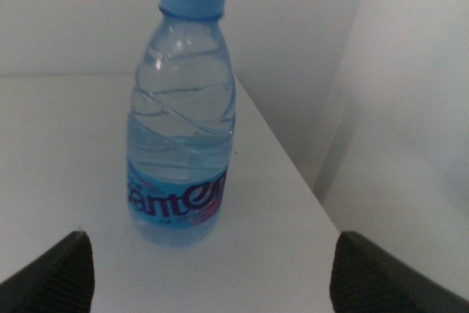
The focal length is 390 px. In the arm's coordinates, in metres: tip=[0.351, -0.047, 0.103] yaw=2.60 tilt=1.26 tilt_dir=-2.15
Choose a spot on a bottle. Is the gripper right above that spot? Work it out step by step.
Bottle: at (167, 208)
Going straight down, the gripper lands: below the image
Error right in the image ≈ -0.013 m
Error up in the image ≈ 0.088 m
Image right, in the arm's axes = (cos(yaw), sin(yaw)) = (cos(2.60), sin(2.60)) = (-0.857, 0.516)
Image up, in the arm's axes = (-sin(yaw), cos(yaw)) = (-0.516, -0.857)
Move = error right * image right + error up * image up = -0.013 * (-0.857, 0.516) + 0.088 * (-0.516, -0.857) = (-0.034, -0.082) m
Goal = tip + move = (0.351, -0.047) + (-0.034, -0.082) = (0.317, -0.129) m
Distance to move = sqrt((-0.034)^2 + (-0.082)^2) = 0.089 m
Lined up (within 0.02 m)? 0.089 >= 0.02, so no
